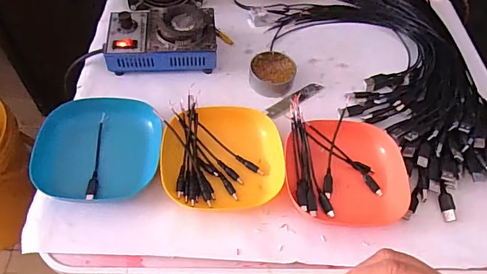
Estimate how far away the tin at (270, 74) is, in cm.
56.7
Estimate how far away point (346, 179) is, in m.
0.461
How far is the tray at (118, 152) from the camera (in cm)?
47.6
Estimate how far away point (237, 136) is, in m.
0.466
